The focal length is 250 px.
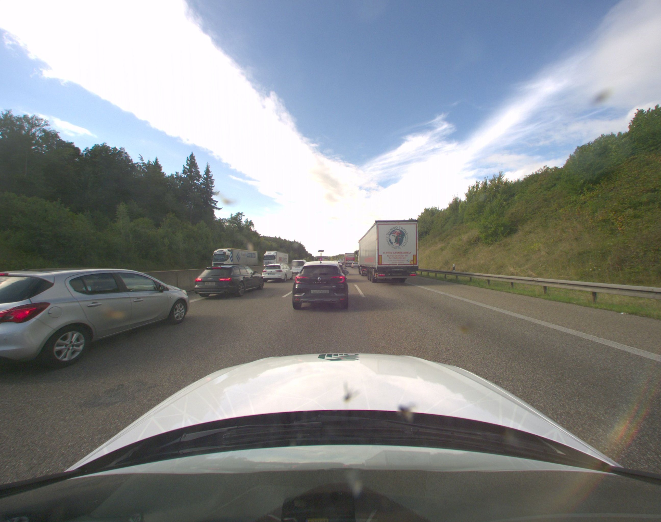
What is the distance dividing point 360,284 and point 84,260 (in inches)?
1322

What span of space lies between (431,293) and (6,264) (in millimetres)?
36478

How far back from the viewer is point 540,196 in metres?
25.2

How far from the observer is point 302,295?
7436 millimetres

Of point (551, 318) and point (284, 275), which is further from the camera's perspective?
point (284, 275)

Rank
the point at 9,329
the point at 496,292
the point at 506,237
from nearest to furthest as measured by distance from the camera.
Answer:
the point at 9,329 < the point at 496,292 < the point at 506,237

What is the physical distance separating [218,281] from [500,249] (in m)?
24.2

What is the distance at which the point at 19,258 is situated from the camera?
24151mm

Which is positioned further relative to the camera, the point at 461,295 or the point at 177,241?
the point at 177,241

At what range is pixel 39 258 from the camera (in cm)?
2580

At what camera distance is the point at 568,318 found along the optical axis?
628 cm

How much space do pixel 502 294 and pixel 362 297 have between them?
6331 millimetres

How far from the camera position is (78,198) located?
54.8 m

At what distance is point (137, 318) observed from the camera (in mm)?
5049

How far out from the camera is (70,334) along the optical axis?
152 inches

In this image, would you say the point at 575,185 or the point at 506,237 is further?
the point at 506,237

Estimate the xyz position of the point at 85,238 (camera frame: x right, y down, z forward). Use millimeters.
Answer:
(-30717, -2564, 30383)

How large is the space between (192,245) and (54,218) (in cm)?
3081

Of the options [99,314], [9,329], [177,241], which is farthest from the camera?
[177,241]

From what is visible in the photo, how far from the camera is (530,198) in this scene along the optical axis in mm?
27239

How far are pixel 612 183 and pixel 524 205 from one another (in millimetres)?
8316

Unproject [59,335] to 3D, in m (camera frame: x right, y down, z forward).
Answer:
(-4.04, 1.10, 3.62)

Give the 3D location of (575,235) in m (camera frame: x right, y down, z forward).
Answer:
(15.87, -1.54, 16.30)
